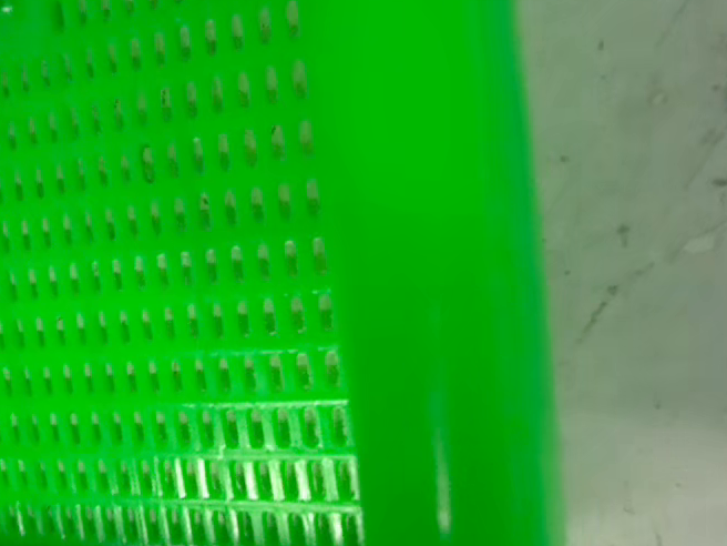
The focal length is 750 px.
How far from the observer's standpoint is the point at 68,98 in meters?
0.18

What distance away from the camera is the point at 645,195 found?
0.471ft

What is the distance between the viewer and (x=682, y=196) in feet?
0.46

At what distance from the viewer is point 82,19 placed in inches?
6.93

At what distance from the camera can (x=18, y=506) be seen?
19.9 cm

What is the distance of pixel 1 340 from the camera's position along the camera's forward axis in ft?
0.64

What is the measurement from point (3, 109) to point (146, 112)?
41 millimetres

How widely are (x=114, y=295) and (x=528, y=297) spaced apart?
0.14 metres

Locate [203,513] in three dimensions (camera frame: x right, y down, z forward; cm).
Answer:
(-3.9, 5.4, 17.9)

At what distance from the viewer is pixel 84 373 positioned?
187 millimetres

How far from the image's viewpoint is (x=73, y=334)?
18.6 centimetres

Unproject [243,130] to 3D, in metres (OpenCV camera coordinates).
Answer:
(-0.026, -0.029, 0.163)

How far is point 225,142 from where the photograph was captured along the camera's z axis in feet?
0.55

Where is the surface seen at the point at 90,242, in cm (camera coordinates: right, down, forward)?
(-6.7, -0.7, 18.1)

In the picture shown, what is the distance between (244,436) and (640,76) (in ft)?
0.36
